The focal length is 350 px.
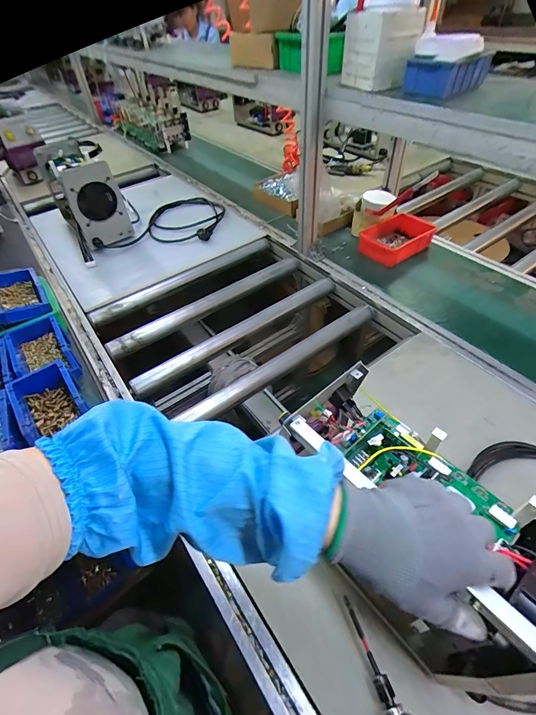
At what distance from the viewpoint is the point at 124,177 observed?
5.021 feet

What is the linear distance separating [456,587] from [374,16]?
85.1 cm

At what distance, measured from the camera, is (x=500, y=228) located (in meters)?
1.130

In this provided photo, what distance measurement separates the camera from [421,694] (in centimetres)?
39.9

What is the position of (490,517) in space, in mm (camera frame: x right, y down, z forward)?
(220, 158, 344)

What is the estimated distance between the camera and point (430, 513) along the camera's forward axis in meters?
0.250

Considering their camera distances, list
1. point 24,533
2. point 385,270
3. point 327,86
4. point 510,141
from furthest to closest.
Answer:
1. point 385,270
2. point 327,86
3. point 510,141
4. point 24,533

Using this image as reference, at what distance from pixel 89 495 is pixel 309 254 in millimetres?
926

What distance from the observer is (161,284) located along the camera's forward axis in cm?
101.2

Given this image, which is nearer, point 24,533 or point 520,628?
point 24,533

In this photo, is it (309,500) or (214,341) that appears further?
(214,341)

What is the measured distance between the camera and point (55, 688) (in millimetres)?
181

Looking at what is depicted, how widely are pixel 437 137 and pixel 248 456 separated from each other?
66.4 centimetres

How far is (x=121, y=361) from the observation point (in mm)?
857

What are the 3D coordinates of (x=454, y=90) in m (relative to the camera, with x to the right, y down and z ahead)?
(0.325, -0.466, 0.607)

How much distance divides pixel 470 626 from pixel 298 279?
92.3 cm

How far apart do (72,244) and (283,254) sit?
0.700 m

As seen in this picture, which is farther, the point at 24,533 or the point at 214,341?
the point at 214,341

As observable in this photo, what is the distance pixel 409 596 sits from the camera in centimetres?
23.6

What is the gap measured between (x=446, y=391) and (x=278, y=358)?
35.1cm

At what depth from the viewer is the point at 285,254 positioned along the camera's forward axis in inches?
42.64

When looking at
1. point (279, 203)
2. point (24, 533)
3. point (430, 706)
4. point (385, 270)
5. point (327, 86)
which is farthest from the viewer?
point (279, 203)

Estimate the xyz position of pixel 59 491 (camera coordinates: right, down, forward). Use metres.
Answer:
(-0.126, 0.081, 0.211)
